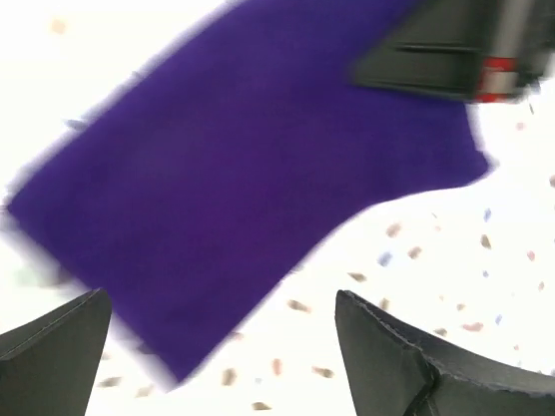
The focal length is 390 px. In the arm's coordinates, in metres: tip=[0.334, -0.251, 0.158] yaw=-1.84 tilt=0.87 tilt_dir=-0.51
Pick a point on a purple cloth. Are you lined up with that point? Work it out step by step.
Purple cloth: pixel (197, 191)
Spot straight below the gripper: (178, 268)
Gap right in the image ≈ 0.011 m
Gap up in the image ≈ 0.052 m
Image right, in the arm's axes = (cos(yaw), sin(yaw)) = (cos(-1.84), sin(-1.84)) = (-0.266, -0.964)
Image up, in the arm's axes = (-sin(yaw), cos(yaw)) = (0.964, -0.266)
Move = gap right · image right + gap up · image up = 0.011 · (-0.266, -0.964) + 0.052 · (0.964, -0.266) = (0.047, -0.024) m
New position = tip + move = (0.334, -0.251) + (0.047, -0.024) = (0.381, -0.275) m
Length of the move = √(0.047² + (-0.024)²) = 0.053 m
Lined up (within 0.02 m)? 0.053 ≥ 0.02, so no
